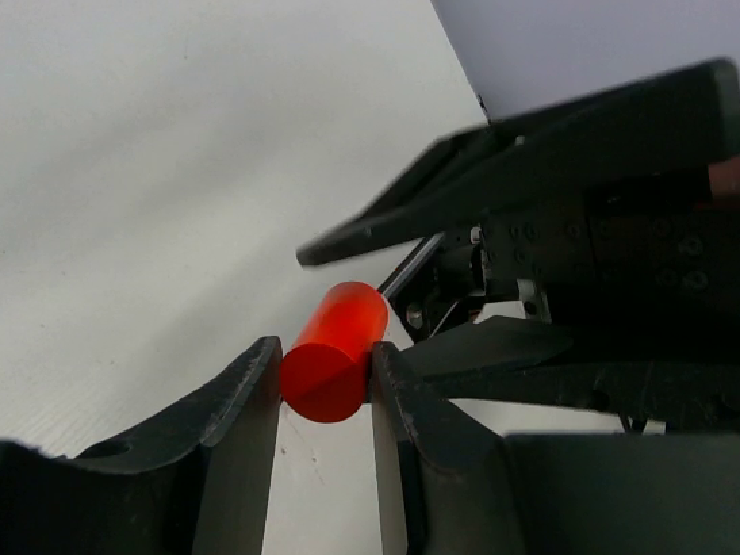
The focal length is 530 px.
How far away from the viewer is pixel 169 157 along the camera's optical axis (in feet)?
1.412

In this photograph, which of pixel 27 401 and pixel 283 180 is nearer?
pixel 27 401

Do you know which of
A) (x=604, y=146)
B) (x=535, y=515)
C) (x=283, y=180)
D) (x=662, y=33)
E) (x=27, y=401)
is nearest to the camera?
(x=535, y=515)

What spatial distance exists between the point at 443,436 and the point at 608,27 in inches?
28.94

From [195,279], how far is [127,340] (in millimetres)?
74

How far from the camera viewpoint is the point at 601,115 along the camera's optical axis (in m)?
0.132

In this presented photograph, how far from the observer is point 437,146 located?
19.6 centimetres

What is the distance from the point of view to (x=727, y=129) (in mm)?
117

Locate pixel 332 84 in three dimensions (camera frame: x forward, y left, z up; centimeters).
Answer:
(56.5, 4.1, 20.5)

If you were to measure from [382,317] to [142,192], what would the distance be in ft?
1.028

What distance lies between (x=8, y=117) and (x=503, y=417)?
62.1 cm

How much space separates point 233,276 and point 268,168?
111 millimetres

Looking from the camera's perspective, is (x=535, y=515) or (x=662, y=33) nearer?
(x=535, y=515)

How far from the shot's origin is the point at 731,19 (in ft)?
1.982

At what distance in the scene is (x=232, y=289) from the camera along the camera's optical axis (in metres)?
0.454

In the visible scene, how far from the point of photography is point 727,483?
0.033m

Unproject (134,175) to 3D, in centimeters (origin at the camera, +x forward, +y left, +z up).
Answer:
(40.8, 18.5, 8.0)

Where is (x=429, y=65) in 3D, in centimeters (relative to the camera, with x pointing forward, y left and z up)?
(68.6, -7.6, 27.1)

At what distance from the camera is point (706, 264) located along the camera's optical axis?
0.475 feet

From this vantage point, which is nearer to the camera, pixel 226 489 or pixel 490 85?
pixel 226 489

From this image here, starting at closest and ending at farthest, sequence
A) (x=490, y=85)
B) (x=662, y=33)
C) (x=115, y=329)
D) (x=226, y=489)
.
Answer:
1. (x=226, y=489)
2. (x=115, y=329)
3. (x=662, y=33)
4. (x=490, y=85)

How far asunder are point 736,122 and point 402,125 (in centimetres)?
54.0

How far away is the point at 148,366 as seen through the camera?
397 mm
